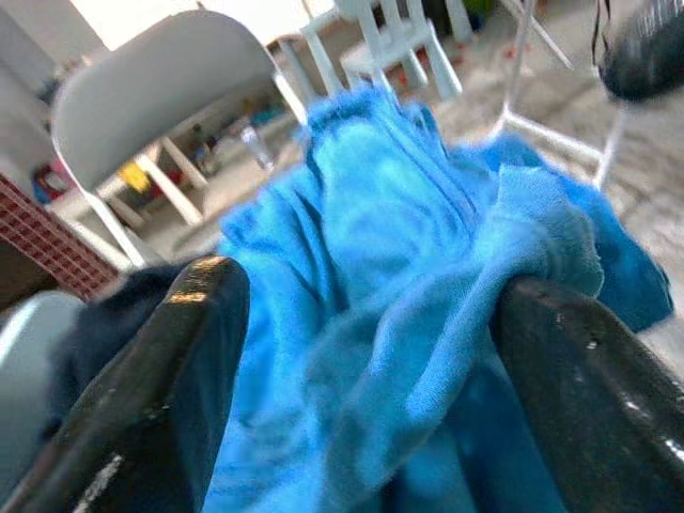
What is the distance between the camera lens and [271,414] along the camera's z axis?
0.117 meters

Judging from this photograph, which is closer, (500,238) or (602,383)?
(602,383)

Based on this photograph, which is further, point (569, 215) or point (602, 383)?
point (569, 215)

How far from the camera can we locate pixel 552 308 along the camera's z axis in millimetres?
74

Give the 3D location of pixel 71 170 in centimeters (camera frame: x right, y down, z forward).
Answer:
(-49.6, -15.5, 77.2)

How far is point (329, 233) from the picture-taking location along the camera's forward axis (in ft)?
0.569

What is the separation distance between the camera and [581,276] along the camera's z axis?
10.4 centimetres

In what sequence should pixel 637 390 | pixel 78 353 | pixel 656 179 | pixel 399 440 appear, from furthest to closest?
1. pixel 656 179
2. pixel 78 353
3. pixel 399 440
4. pixel 637 390

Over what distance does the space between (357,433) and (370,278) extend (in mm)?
65

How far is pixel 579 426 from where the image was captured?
0.067m

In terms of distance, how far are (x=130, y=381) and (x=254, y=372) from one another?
9.2 cm

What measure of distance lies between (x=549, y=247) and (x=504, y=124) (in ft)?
3.779

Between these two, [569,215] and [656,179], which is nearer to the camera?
[569,215]

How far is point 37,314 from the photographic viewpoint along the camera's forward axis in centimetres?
37.9

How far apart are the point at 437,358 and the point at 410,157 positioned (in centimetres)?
10.5

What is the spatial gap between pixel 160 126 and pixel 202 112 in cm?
8.0

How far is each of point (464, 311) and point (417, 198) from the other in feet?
0.252

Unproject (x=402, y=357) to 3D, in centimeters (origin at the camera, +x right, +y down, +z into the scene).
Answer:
(1.3, 2.3, 9.6)

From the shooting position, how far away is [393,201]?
167 mm

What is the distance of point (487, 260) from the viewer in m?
0.097

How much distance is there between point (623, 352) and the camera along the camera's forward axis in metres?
0.064

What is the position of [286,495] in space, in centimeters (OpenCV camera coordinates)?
(-1.4, 5.6, 10.0)

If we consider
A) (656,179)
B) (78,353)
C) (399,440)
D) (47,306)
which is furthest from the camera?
(656,179)
